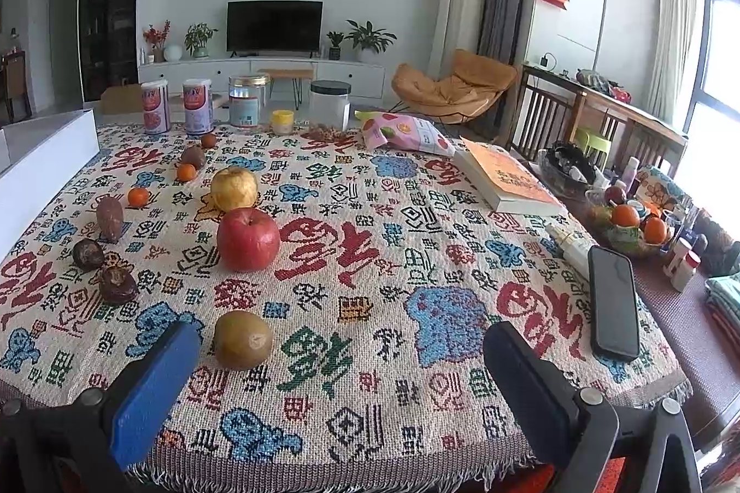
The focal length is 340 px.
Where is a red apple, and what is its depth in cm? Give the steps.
Position in the image: (247, 239)
Opposite edges: (217, 239), (280, 239)
Span in the image = 280 - 217 = 63 px
Actual span ≈ 6.3 cm
Distance = focal length * actual span / span in the image = 340 * 6.3 / 63 = 34.0 cm
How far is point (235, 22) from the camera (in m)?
2.50
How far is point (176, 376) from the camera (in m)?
0.09
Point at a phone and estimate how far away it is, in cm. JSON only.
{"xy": [611, 279], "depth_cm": 32.1}
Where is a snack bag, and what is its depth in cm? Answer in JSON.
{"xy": [381, 128], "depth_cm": 63.7}
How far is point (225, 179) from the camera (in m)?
0.41
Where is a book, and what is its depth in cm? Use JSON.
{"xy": [511, 189], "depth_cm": 49.5}
